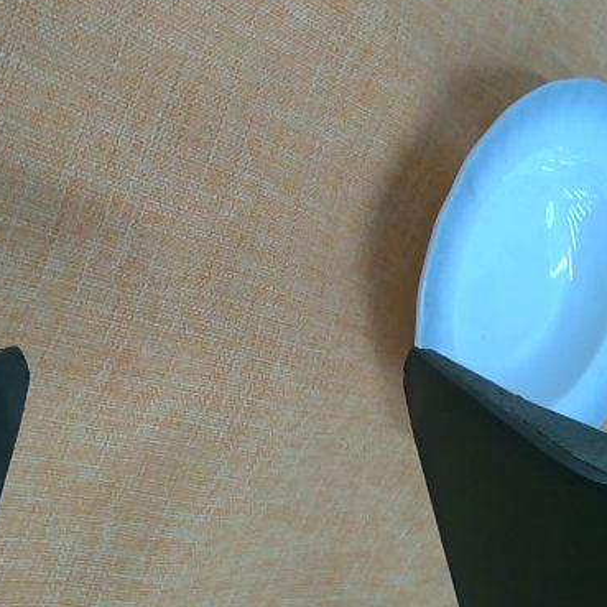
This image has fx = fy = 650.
* **range to the white plate at 550,252 from gripper tips (inches):** 11
